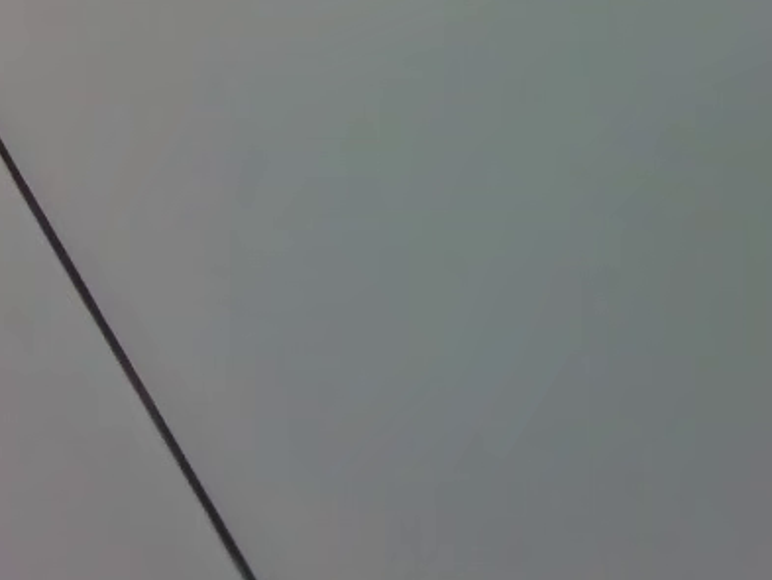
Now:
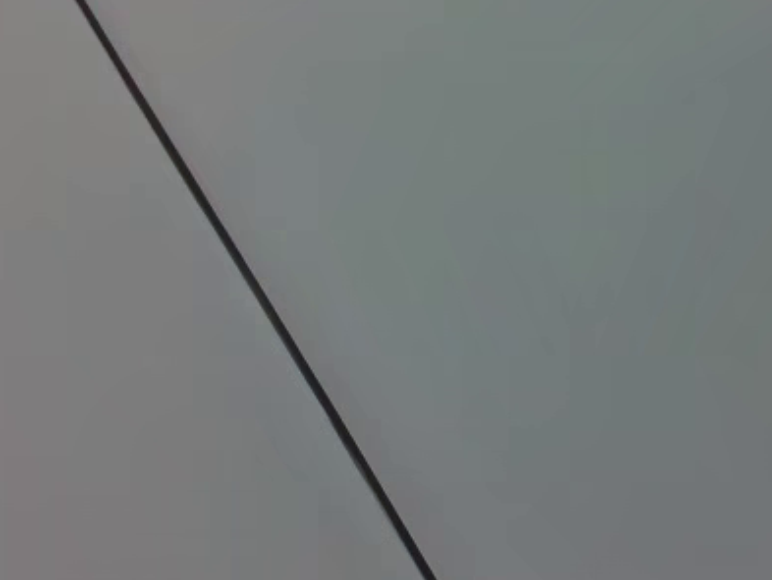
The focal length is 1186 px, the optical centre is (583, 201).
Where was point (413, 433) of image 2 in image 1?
[295, 538]
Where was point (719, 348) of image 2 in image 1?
[598, 451]
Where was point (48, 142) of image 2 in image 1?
out of view
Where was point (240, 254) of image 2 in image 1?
[127, 358]
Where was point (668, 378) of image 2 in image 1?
[548, 480]
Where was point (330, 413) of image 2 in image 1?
[213, 518]
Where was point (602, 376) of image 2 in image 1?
[483, 479]
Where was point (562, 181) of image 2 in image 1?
[450, 287]
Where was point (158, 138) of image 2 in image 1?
[48, 242]
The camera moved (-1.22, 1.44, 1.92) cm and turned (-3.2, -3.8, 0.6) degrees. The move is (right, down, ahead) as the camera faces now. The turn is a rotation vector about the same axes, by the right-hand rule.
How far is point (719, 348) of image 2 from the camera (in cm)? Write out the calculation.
Match in image 1: (598, 451)
Lens distortion: small
Corrected for the turn = (598, 451) rotated by (3.2, 3.8, -0.6) degrees = (679, 383)
Shift in x = 679 − 719 = -40 px
Pixels from centre = 679 − 583 = 96 px
Depth = (focal length × move right − pixels from centre × move ahead) ÷ shift = (1186 × (-1.22) − 96 × 1.92) ÷ (-40) = (-1446.92 − 184.32) ÷ (-40) = -1631.24 ÷ (-40) = 40.8 cm
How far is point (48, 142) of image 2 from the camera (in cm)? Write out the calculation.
Match in image 1: out of view, so can't triangulate
Depth by eye ≈ 41.5 cm
